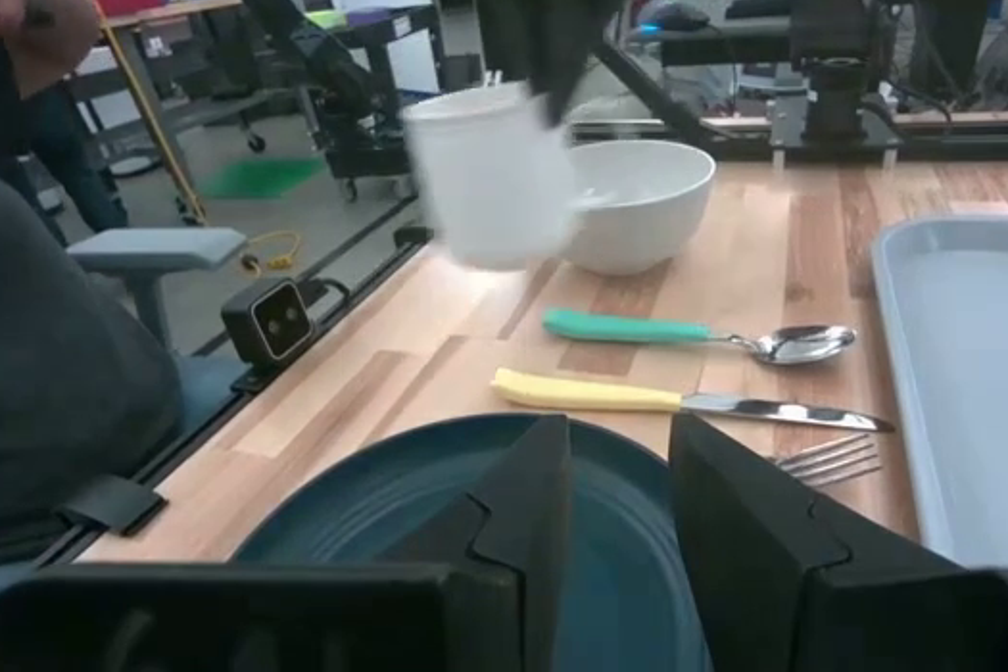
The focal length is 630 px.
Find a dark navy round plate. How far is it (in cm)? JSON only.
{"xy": [626, 630], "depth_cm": 23.1}
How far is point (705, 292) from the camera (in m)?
0.459
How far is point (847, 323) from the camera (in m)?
0.405
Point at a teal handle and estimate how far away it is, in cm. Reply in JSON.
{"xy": [576, 325], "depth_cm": 41.9}
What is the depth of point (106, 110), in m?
3.238
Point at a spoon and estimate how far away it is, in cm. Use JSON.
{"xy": [797, 344], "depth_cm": 37.0}
